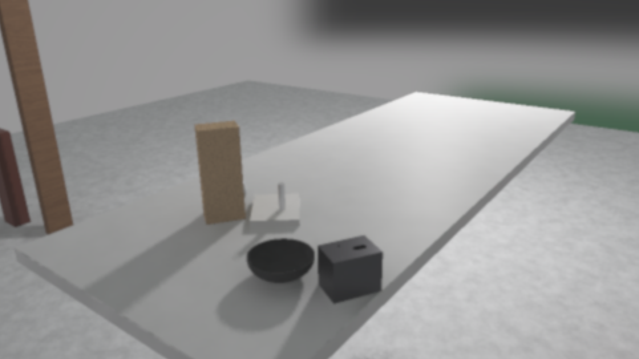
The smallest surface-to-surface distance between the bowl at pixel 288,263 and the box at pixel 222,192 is 16.5 centimetres.
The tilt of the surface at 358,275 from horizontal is 90 deg.
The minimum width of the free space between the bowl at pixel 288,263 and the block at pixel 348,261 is 1.1 centimetres.
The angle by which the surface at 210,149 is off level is 90 deg.
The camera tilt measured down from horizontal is 22 deg.
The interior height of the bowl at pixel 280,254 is 3.1 centimetres.
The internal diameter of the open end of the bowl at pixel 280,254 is 10.7 centimetres.
